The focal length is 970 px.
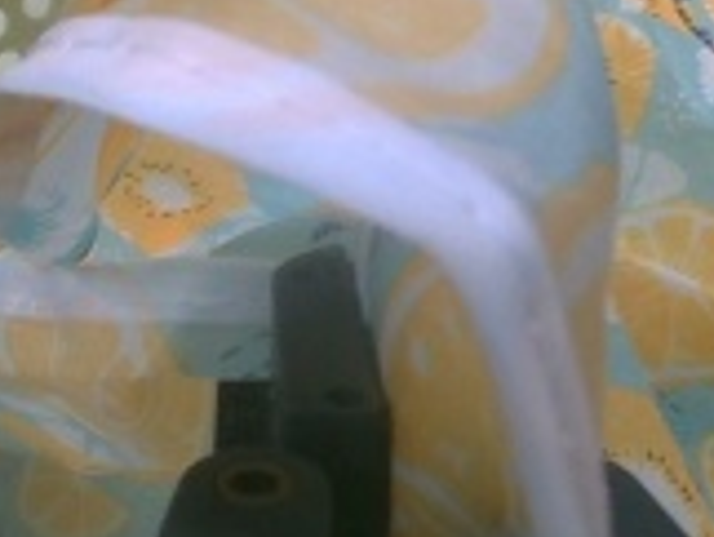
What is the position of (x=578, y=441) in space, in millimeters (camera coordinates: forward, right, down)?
(69, 15, 12)

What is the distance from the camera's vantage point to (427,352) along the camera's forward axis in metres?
0.078

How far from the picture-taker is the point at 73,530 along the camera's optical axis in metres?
0.215

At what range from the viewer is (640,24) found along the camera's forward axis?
0.288 m

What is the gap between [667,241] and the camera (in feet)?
0.838

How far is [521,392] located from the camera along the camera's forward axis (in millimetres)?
70

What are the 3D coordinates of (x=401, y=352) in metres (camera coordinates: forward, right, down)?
(0.082, 0.004, 0.007)

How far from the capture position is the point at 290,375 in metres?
0.085

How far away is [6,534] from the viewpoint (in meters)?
0.215

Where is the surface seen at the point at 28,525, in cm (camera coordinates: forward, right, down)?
(21.5, -7.6, 5.9)

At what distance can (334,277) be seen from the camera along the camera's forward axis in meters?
0.108

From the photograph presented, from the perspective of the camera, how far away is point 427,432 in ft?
0.257
